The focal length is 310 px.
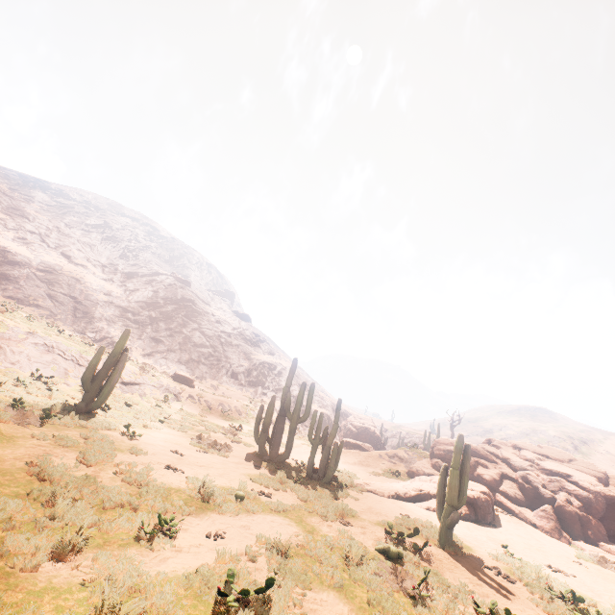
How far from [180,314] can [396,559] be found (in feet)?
164

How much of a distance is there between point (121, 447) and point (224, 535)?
556 cm

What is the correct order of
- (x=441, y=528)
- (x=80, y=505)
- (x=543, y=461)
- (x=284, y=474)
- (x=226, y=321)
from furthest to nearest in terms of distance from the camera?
1. (x=226, y=321)
2. (x=543, y=461)
3. (x=284, y=474)
4. (x=441, y=528)
5. (x=80, y=505)

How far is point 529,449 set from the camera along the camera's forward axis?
22719 mm

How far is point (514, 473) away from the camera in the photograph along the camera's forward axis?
20.1 meters

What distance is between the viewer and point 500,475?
1969cm

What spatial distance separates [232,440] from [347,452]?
36.5 feet

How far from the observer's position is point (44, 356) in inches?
729

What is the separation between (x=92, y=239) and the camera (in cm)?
6512

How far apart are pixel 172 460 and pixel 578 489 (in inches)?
853

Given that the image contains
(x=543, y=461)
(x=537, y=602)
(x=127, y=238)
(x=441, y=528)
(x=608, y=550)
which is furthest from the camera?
(x=127, y=238)

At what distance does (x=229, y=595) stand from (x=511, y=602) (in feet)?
23.8

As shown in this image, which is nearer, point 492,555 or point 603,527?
point 492,555

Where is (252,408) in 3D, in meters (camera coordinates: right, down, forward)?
(-5.54, 10.16, 30.81)

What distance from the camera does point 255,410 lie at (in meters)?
30.7

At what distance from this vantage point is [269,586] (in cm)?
471

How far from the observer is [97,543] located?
5211 millimetres

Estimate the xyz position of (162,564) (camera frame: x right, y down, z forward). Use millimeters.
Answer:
(-2434, 4327, 5176)

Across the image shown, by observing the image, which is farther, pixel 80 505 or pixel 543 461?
pixel 543 461

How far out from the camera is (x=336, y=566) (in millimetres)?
6559

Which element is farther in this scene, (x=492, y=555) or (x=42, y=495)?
(x=492, y=555)

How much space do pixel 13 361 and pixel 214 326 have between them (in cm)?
3763

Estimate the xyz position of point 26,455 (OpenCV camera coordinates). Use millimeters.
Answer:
(-6713, 3523, 7344)
